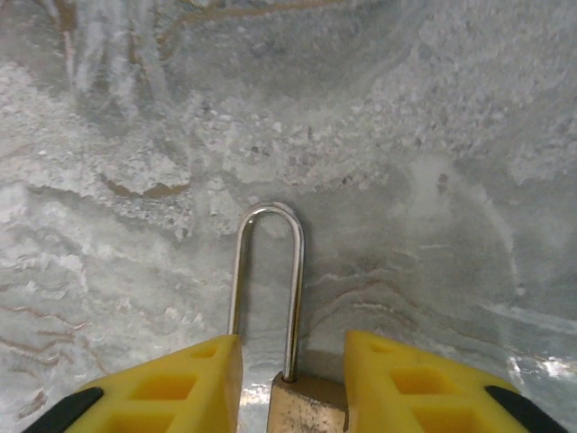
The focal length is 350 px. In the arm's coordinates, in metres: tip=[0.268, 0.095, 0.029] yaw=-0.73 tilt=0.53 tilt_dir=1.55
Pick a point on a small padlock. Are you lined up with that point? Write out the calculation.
Small padlock: at (307, 403)
Going straight down, the gripper lands at: (313, 327)
Gap right in the picture ≈ 0.002 m
Gap up in the picture ≈ -0.019 m
Picture right, in the arm's axes = (cos(yaw), sin(yaw)) = (cos(-0.73), sin(-0.73)) = (0.745, -0.667)
Picture up, in the arm's axes = (-sin(yaw), cos(yaw)) = (0.667, 0.745)
Move = gap right × picture right + gap up × picture up = 0.002 × (0.745, -0.667) + (-0.019) × (0.667, 0.745) = (-0.011, -0.015) m
Goal = tip + move = (0.268, 0.095) + (-0.011, -0.015) = (0.257, 0.080) m
Distance to move = √((-0.011)² + (-0.015)²) = 0.019 m
Lined up (within 0.02 m)? 0.019 < 0.02, so yes
